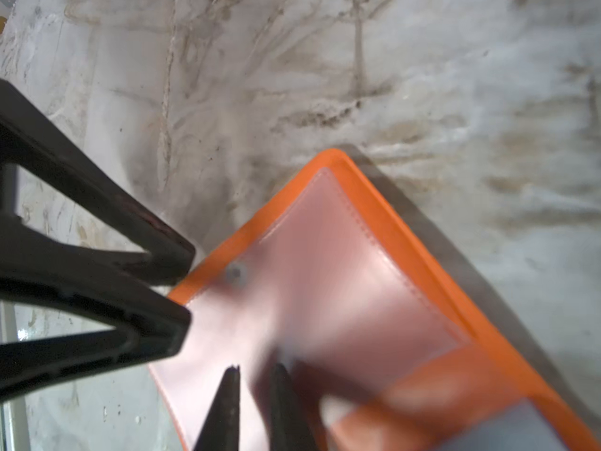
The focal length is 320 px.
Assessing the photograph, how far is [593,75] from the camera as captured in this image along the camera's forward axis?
0.076 meters

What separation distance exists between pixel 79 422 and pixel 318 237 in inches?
6.21

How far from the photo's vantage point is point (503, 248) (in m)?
0.081

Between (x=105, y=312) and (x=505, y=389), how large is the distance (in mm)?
88

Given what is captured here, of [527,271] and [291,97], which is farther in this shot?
[291,97]

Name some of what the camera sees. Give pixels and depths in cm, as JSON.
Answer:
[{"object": "bright orange book-like wallet", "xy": [387, 215], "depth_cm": 8.8}]

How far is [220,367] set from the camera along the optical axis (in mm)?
108

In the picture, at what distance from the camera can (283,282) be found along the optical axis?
0.331 ft

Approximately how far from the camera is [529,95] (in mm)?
81

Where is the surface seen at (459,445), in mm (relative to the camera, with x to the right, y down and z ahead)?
(33, 43, 75)

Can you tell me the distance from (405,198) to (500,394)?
0.146ft

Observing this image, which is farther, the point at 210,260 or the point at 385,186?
the point at 210,260

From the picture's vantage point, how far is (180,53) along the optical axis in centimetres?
14.6

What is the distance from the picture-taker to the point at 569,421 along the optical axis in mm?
71

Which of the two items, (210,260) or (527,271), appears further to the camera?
(210,260)

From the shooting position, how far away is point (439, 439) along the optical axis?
0.078 meters

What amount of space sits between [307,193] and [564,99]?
63mm

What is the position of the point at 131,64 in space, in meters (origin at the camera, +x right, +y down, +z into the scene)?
(-0.099, -0.088, 0.168)
